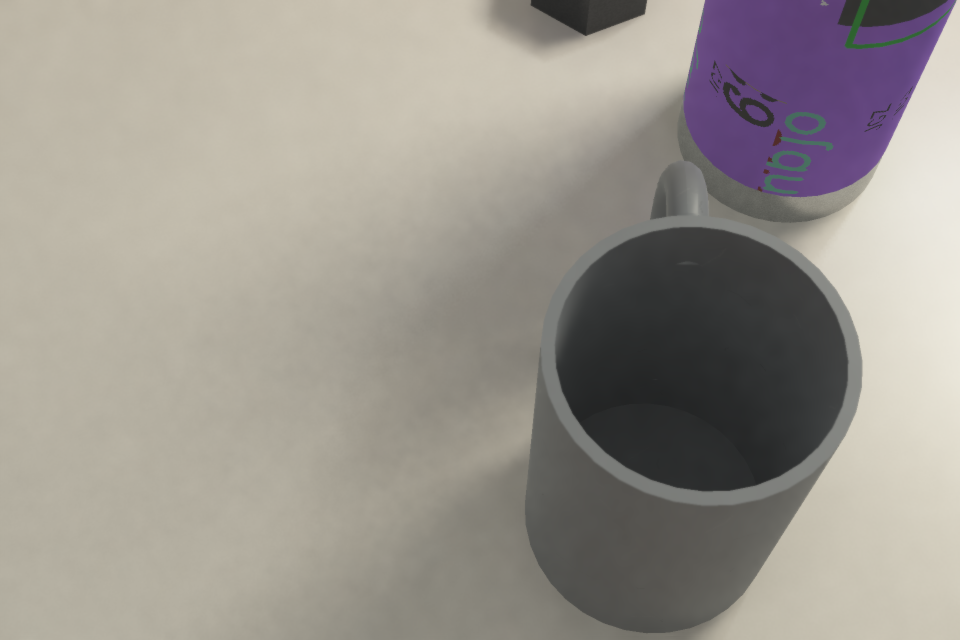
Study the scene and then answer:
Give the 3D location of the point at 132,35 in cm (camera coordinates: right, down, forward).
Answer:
(-11.5, -9.5, 45.9)

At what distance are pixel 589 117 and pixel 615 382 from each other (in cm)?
10.6

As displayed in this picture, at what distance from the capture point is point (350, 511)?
15.12 inches

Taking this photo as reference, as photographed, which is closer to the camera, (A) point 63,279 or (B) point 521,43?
(A) point 63,279

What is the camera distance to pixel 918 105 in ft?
1.467

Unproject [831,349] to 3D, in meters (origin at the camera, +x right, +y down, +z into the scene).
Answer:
(0.077, 0.006, 0.304)

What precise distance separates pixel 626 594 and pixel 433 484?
0.233 feet

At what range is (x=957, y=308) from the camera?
16.29 inches

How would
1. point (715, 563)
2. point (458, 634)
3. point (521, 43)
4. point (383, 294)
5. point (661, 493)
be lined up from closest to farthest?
point (661, 493) → point (715, 563) → point (458, 634) → point (383, 294) → point (521, 43)

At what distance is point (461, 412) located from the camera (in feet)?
1.305

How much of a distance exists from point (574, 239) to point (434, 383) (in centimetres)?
6.4

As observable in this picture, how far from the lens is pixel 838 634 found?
14.53 inches

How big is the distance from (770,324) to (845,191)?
0.106 metres

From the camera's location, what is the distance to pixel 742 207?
0.426m

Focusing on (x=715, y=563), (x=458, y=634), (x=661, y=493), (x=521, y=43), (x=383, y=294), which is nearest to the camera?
(x=661, y=493)

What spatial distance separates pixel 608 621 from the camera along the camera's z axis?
36.7 cm

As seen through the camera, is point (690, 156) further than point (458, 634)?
Yes

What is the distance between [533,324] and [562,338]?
9.3cm

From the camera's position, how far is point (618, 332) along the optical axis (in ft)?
1.144

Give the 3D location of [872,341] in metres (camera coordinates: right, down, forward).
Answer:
(0.116, 0.006, 0.409)

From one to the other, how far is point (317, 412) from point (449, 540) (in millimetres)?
54

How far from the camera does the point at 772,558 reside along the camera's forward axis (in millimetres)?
379
